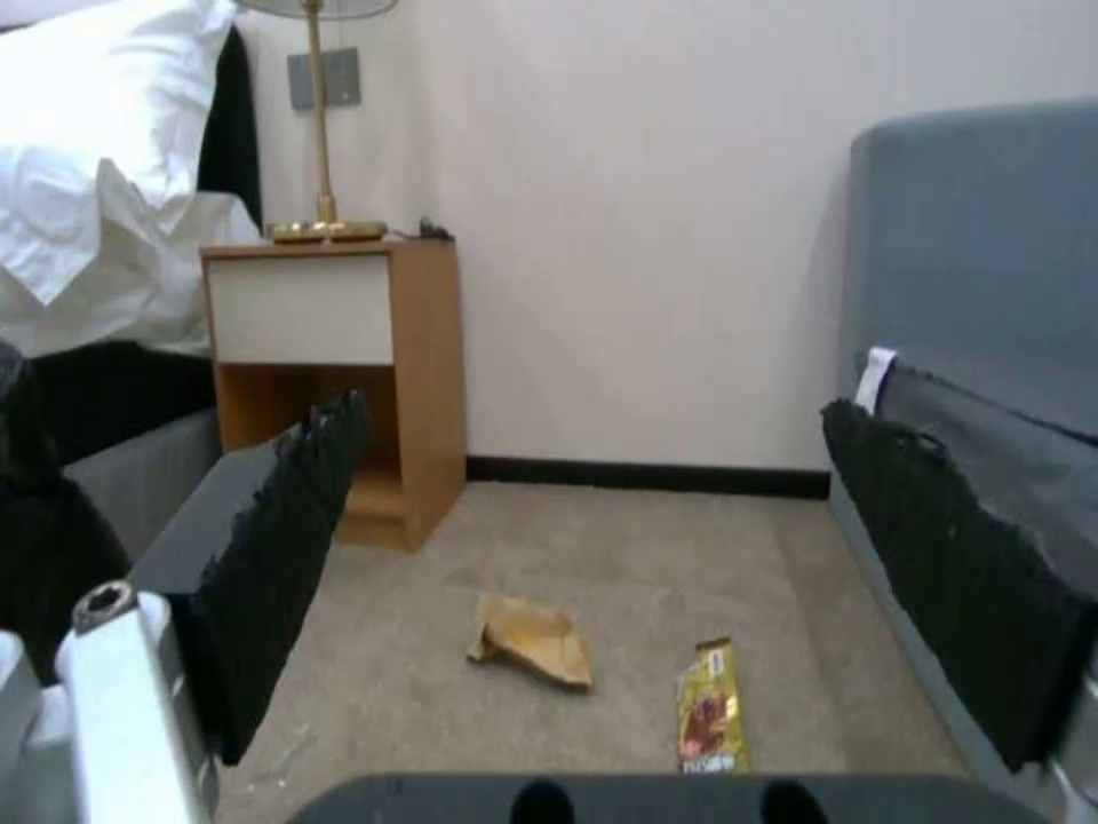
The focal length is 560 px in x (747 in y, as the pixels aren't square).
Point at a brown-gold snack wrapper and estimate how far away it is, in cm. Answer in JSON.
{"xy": [710, 730], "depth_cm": 66.3}
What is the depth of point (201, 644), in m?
0.071
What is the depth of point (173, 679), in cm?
6.9
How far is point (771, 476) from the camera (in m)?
1.234
